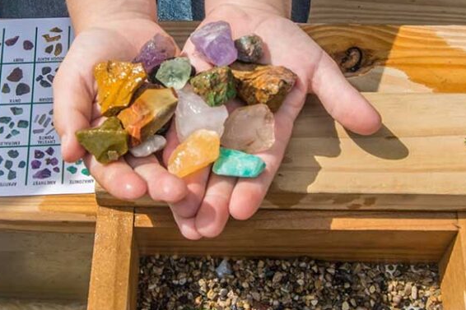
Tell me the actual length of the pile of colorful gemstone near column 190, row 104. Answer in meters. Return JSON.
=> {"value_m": 0.132}
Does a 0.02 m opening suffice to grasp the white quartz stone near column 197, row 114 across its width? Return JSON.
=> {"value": false}
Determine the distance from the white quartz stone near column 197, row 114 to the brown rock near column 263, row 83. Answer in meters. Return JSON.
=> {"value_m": 0.045}
